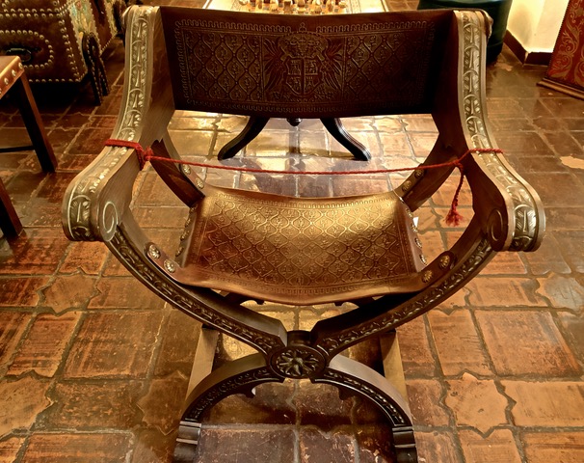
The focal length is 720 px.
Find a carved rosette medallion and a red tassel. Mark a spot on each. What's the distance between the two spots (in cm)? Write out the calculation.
Carved rosette medallion: at (298, 362), depth: about 121.4 cm
Red tassel: at (453, 210), depth: about 119.0 cm
Offset in the image plane: about 36.3 cm
Depth offset = 121.4 - 119.0 = 2.4 cm
Distance = sqrt(offset in the image plane^2 + depth offset^2) = sqrt(36.3^2 + 2.4^2) = 36.4 cm
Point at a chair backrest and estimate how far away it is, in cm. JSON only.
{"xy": [305, 62], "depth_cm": 123.2}
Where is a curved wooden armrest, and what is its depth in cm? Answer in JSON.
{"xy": [473, 132], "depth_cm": 112.2}
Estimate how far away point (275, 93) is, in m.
1.270
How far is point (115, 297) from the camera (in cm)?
163.1
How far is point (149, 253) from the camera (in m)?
1.071
